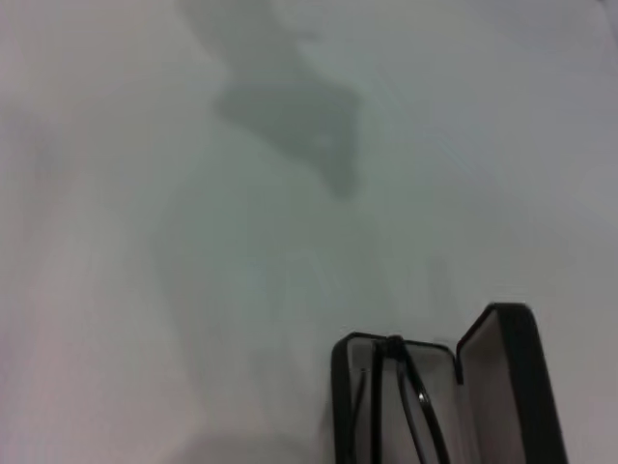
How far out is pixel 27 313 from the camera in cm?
23.1

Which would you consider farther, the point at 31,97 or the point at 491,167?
the point at 491,167

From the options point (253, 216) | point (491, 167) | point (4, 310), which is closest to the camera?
point (4, 310)

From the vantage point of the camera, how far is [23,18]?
0.960 ft

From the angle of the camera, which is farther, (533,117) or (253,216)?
(533,117)

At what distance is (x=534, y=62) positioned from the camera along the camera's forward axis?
534 millimetres

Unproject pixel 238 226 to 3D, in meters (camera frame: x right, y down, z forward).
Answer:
(-0.040, -0.003, 0.299)

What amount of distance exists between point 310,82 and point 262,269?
0.478ft

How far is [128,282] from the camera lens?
25.7 cm

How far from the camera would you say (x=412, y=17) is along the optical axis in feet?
1.55

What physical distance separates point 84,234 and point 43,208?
2.0 cm

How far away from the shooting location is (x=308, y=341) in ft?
0.95

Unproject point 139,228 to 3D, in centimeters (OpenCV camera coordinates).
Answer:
(-8.1, -0.2, 27.1)

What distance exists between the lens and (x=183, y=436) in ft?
0.79

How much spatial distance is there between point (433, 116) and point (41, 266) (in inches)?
11.40

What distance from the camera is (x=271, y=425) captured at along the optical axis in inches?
10.25

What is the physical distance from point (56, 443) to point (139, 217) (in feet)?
0.34

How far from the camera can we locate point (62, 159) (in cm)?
26.9

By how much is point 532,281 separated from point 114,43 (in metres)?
0.30

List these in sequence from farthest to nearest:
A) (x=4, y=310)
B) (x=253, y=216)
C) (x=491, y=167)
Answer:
(x=491, y=167)
(x=253, y=216)
(x=4, y=310)

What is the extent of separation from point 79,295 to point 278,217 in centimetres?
11.0

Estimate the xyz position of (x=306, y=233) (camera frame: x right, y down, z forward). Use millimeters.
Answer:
(-5, 0, 320)

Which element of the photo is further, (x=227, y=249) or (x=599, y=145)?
(x=599, y=145)
